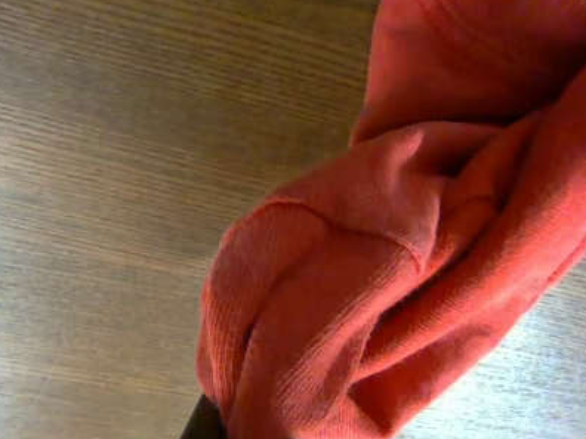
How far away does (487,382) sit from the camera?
8.93 inches

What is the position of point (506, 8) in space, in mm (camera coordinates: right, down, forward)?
(56, -56, 134)

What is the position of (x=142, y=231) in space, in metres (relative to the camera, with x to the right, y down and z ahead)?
(-0.056, 0.004, 0.173)

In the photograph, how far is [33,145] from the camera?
154 mm

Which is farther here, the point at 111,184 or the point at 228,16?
the point at 111,184

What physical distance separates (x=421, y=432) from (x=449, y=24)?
0.190 metres

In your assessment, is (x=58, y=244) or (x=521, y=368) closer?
(x=58, y=244)

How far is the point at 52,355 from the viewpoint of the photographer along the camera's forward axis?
0.645 ft

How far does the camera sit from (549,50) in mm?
138

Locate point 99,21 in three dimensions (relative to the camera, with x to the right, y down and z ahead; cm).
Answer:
(-5.8, -5.9, 13.9)

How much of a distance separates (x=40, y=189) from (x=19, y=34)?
51 mm

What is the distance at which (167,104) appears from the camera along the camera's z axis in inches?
6.01

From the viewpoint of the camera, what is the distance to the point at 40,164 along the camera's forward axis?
157mm

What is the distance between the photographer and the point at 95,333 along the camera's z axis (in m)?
0.193

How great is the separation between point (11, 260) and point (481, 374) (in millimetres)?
207

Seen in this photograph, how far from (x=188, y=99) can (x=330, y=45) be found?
0.155 ft

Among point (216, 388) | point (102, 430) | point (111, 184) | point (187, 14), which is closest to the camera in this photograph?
point (216, 388)

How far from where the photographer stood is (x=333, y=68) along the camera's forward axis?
15.3cm

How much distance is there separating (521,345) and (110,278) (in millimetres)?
177

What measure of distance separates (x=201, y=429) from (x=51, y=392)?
6.85 inches

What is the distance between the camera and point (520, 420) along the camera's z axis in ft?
0.793

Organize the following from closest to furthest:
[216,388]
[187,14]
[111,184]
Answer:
[216,388] < [187,14] < [111,184]

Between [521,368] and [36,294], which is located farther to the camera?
[521,368]
